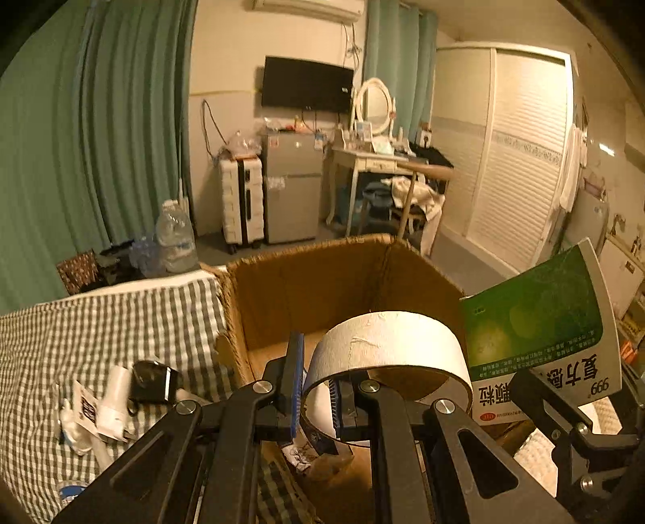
What's the distance from my viewpoint to the open cardboard box at (323,278), in m? 0.29 metres
How much distance separates the camera from the spot at (433,123), in m? 1.91 metres
Which is nearer to us in this shot, the spot at (398,271) or the white tape roll at (387,343)? The white tape roll at (387,343)
What's nearer the camera in this picture, the spot at (383,145) or the spot at (277,158)? The spot at (277,158)
Please compute the straight-line distance between the white tape roll at (387,343) and the spot at (383,145). (Unit: m) 1.95 metres
The spot at (124,281) — depth, in m? 1.21 metres
Could you estimate how far the spot at (334,200) is from the camera, in m? 2.00 metres
Estimate how far from the lens the spot at (409,145) is. (Unit: m) 1.85 metres
